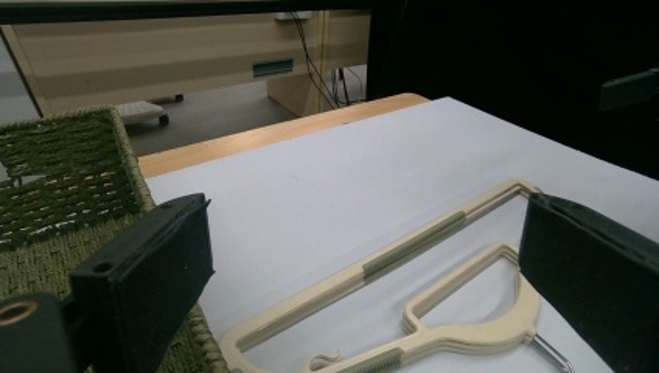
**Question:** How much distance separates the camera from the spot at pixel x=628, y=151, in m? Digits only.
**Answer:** 0.824

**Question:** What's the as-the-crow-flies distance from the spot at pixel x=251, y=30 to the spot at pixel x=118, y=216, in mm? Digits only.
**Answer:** 1306

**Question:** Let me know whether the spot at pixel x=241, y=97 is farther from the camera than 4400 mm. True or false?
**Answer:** false

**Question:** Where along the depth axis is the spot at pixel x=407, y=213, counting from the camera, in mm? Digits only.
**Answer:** 397

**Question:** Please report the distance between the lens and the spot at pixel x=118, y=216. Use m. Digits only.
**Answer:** 0.358

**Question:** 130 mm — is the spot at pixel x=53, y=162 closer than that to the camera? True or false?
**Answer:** false

